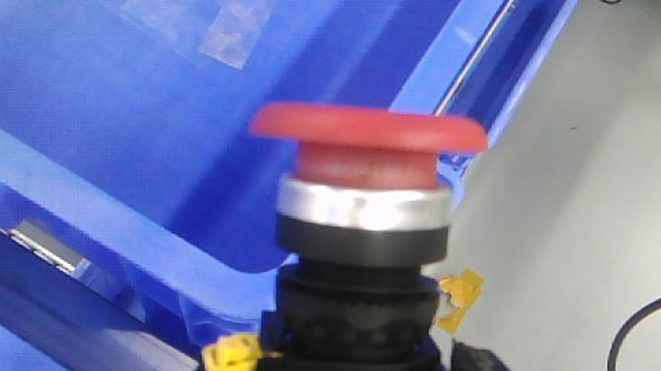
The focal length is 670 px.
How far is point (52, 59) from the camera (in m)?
0.412
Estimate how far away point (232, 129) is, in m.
0.424
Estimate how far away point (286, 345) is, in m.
0.114
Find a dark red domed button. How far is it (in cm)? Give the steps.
Location: (357, 149)
Opposite edges: (364, 188), (372, 109)
Apparent size = √((372 − 364)² + (188 − 109)²) = 79 px
Real size ≈ 1.2 cm
Depth = focal length × real size / apparent size = 670 × 1.2 / 79 = 10.2 cm
